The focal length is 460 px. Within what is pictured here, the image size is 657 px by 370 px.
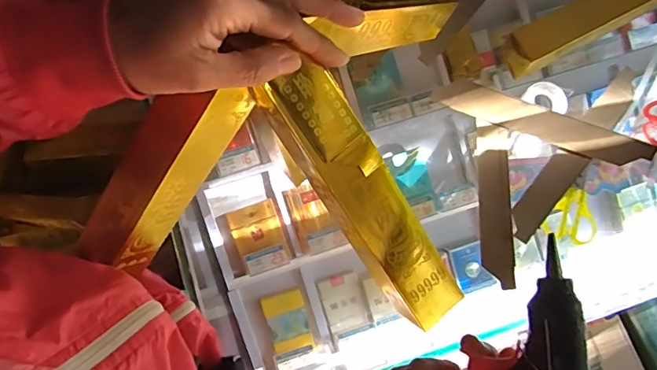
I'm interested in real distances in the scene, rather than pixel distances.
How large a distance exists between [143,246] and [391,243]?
0.652 ft

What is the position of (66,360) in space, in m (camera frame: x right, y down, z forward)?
(-0.127, 0.085, 0.226)

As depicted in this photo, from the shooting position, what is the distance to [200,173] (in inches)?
13.65

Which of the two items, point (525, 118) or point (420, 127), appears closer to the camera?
point (525, 118)

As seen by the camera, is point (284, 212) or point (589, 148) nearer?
point (589, 148)

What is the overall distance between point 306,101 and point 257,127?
32.7cm

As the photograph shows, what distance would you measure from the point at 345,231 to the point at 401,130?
0.343m

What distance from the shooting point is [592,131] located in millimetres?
505

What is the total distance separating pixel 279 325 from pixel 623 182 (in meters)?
0.453

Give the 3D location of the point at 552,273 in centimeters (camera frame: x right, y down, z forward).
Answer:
(12.9, 5.1, 26.8)

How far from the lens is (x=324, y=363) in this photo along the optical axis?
64.2 centimetres

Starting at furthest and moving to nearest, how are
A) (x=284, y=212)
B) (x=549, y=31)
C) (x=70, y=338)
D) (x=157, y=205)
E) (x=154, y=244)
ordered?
(x=284, y=212)
(x=549, y=31)
(x=154, y=244)
(x=157, y=205)
(x=70, y=338)

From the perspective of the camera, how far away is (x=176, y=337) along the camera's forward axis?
34.7 cm

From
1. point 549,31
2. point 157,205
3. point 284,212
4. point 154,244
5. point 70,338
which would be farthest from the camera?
point 284,212

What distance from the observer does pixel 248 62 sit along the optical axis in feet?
0.864

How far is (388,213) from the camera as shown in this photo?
0.324 meters

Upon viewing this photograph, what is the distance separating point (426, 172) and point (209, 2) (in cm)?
45.3

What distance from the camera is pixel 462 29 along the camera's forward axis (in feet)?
1.774

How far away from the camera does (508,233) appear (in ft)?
1.602

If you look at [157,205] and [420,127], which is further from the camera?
[420,127]

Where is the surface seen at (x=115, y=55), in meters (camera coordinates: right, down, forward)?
(-0.114, -0.069, 0.249)

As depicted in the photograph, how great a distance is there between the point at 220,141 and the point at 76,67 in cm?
10.3

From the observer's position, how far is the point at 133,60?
0.250 meters
